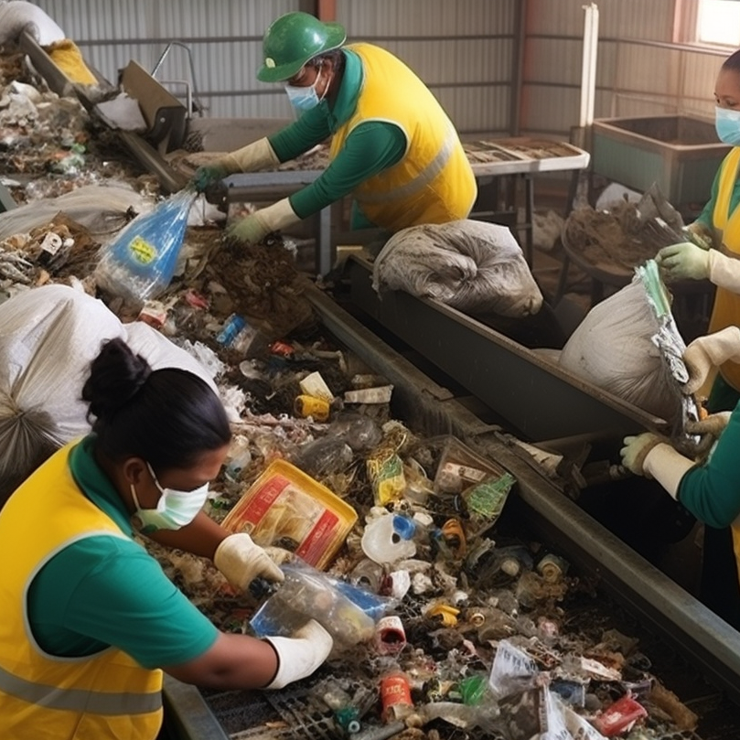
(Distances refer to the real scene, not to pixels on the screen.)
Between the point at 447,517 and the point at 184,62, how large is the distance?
9286 mm

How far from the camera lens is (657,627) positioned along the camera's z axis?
238cm

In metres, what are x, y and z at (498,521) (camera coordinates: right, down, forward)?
(0.32, 0.37, 2.80)

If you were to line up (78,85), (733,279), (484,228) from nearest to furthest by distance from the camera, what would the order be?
(733,279) < (484,228) < (78,85)

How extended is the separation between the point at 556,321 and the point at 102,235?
1.65 metres

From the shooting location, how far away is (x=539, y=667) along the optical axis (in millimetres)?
2209

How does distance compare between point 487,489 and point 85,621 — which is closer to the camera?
point 85,621

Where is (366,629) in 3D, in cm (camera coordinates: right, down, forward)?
(-1, 52, 229)

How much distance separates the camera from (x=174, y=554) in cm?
262

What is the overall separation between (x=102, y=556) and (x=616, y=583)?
123cm

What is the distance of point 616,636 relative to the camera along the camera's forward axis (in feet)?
7.79

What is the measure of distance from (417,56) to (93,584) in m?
11.0

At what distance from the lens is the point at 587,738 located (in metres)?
1.91

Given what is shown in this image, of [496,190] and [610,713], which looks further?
[496,190]

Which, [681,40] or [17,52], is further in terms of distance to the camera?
[681,40]

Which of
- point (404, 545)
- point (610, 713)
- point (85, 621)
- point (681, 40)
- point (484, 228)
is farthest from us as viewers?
point (681, 40)

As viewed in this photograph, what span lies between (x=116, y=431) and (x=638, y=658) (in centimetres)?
117

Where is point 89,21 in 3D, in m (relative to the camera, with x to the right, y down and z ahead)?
(-2.59, -3.22, 10.76)

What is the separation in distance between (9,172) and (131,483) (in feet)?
12.0

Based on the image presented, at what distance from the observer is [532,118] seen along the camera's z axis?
1260 cm

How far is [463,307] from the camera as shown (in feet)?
12.6

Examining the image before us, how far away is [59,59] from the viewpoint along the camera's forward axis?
6850 mm

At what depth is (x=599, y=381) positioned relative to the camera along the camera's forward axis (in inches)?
119
